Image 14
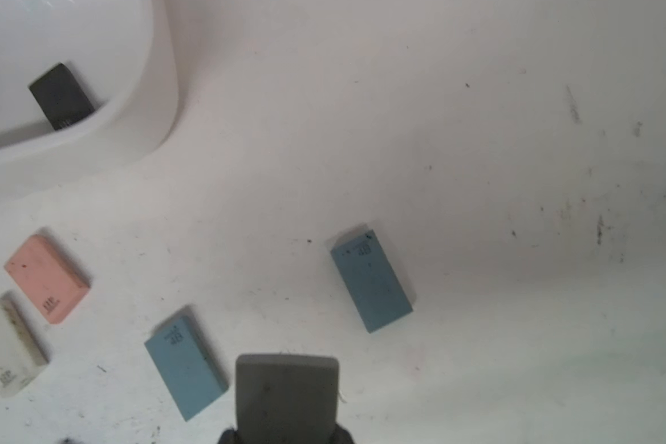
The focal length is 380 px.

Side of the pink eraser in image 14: left.
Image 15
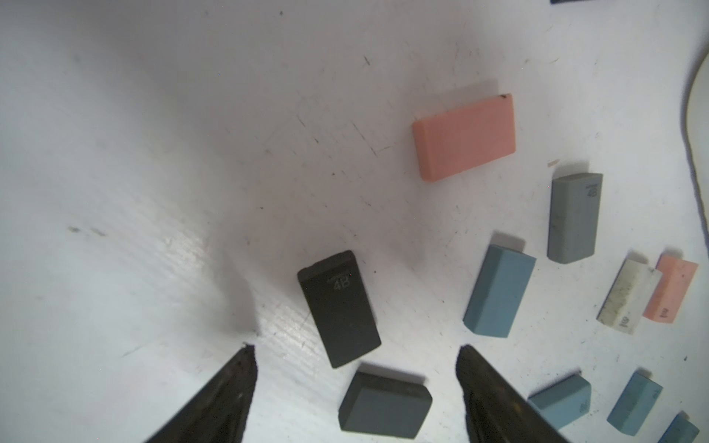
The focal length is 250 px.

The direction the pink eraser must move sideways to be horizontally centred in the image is left.
